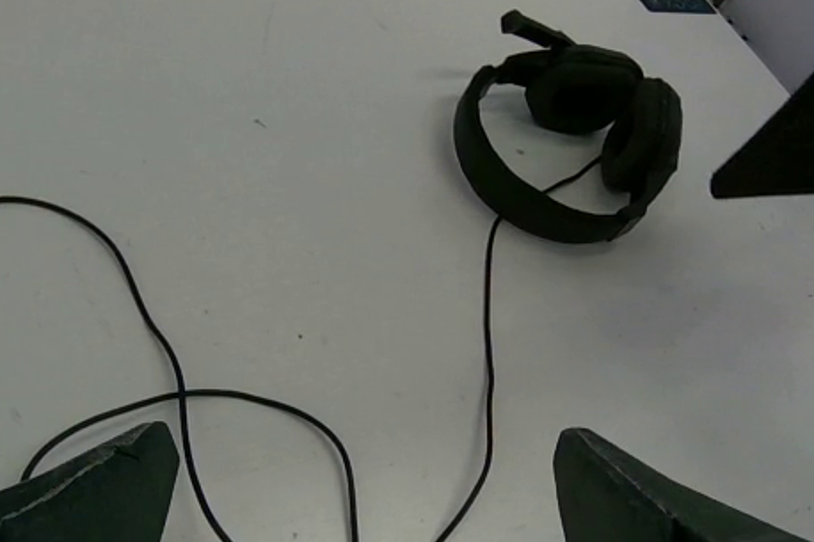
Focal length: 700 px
**Turning the photo upside down by flipping it top to bottom, on which side would the headphones appear, left or right?**
Right.

**Claim one says the earcup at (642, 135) is the smaller object; claim two says the headphones is the smaller object. Which is right, claim two or claim one?**
Claim one.

**If both were equally far from the lens, would the earcup block more of the view behind it than the headphones?**
No.

